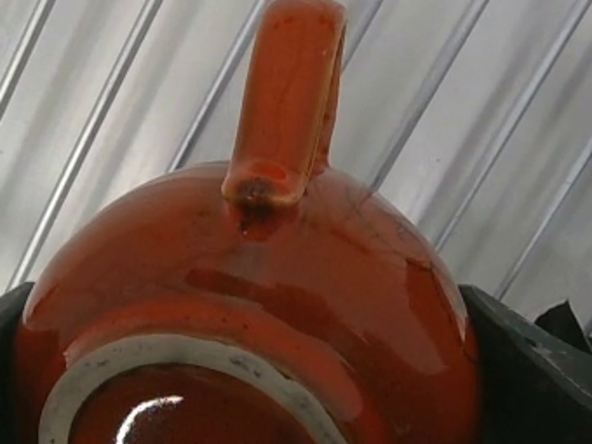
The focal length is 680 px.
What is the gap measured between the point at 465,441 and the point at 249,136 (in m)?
0.06

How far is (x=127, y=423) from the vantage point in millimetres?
94

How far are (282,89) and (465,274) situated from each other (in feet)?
0.48

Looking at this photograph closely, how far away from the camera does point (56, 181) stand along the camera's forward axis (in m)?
0.22

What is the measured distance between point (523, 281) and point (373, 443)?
0.15 m

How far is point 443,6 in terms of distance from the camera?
209 mm

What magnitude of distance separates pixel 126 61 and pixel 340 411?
154 millimetres

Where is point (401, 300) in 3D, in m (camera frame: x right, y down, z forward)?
(0.015, 0.011, 0.098)

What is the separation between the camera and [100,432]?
0.314ft

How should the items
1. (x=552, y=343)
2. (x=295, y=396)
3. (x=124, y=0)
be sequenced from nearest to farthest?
(x=295, y=396) → (x=552, y=343) → (x=124, y=0)

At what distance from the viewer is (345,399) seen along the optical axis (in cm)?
8.9

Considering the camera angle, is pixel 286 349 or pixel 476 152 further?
pixel 476 152

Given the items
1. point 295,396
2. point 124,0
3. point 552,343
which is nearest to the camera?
point 295,396

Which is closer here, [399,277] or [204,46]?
[399,277]

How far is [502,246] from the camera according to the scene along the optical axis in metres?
0.23

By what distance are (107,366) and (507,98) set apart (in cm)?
16.5

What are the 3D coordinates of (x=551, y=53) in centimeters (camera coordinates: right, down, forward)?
(7.9, -5.3, 21.3)

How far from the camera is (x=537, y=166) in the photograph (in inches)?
8.72

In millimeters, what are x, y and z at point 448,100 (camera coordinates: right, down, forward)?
(48, -38, 216)

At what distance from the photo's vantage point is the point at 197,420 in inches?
3.63

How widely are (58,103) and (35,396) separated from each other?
5.13 inches

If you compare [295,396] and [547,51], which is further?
[547,51]

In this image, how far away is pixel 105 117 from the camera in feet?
0.70
